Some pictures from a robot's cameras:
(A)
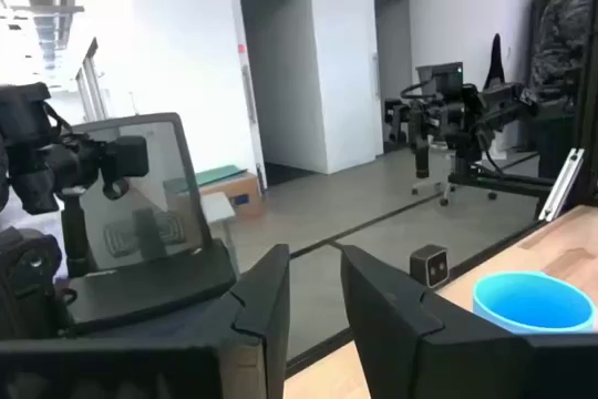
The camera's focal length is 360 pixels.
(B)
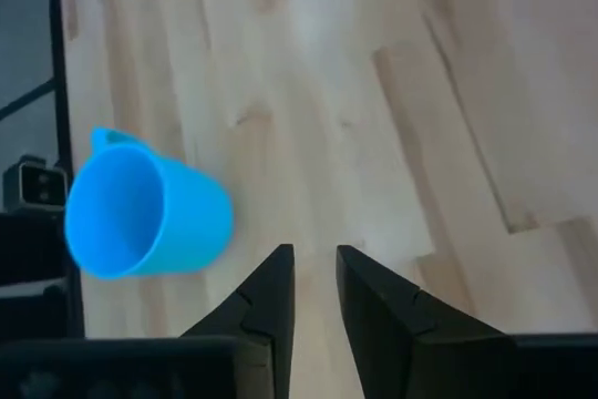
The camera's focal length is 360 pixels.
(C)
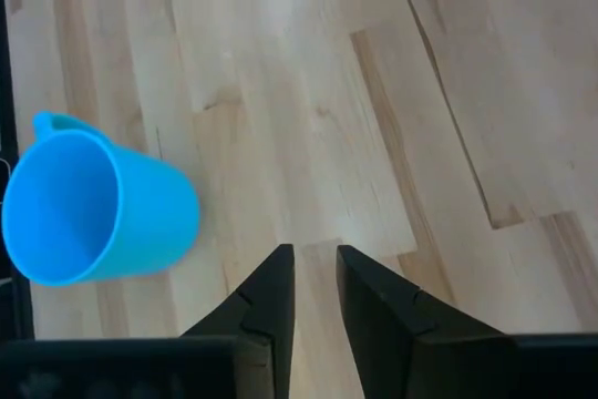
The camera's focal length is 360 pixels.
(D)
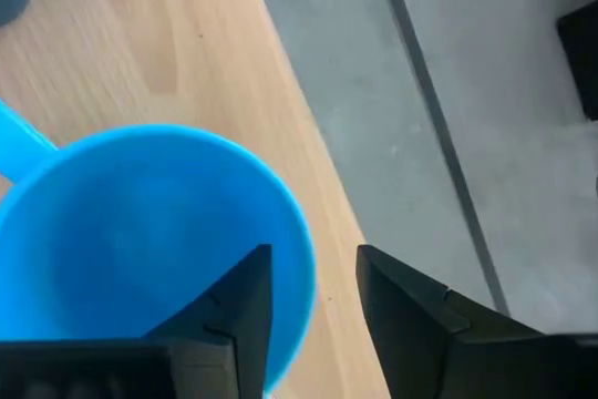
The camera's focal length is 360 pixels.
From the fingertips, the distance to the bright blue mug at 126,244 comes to 8.8 cm.
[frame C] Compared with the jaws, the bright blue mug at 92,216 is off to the left.
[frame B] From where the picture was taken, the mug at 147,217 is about 29.2 cm away.
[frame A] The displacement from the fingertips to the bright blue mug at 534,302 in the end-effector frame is 21.3 cm to the right, 14.8 cm down and 17.8 cm forward.
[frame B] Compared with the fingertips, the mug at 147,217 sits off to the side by 12.6 cm to the left.
